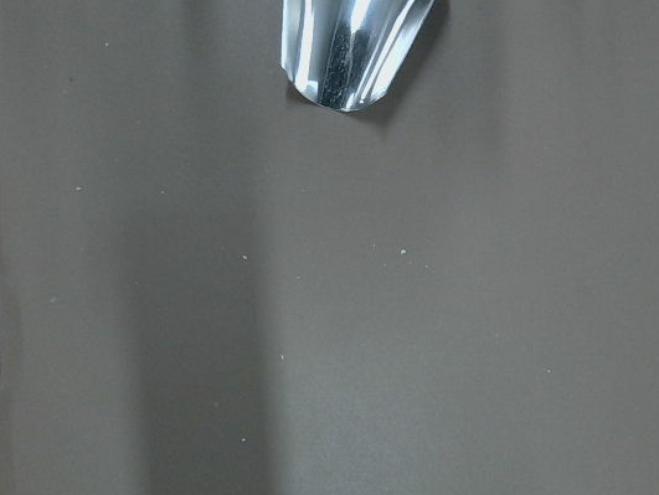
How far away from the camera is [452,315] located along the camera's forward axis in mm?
378

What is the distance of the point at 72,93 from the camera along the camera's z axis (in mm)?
381

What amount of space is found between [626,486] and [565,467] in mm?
42

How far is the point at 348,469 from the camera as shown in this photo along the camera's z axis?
0.38 m

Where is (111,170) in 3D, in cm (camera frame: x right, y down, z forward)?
(-14.5, -5.1, 38.2)

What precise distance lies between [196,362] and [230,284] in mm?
57

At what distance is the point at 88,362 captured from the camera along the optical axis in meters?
0.39

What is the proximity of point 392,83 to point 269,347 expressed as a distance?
0.631 ft

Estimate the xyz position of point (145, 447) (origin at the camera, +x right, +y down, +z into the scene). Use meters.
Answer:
(-0.122, 0.133, 0.387)

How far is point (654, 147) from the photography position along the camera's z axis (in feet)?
1.21

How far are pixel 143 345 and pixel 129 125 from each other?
0.15m

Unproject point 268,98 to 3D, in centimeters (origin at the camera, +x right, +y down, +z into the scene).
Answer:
(-4.0, -9.8, 37.7)

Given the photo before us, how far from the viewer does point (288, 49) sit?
13.99 inches

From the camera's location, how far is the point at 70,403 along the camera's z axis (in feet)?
1.27

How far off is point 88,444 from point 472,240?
0.948ft

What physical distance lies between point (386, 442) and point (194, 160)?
226 mm

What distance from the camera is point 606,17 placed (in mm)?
367

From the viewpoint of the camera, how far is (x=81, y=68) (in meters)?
0.38
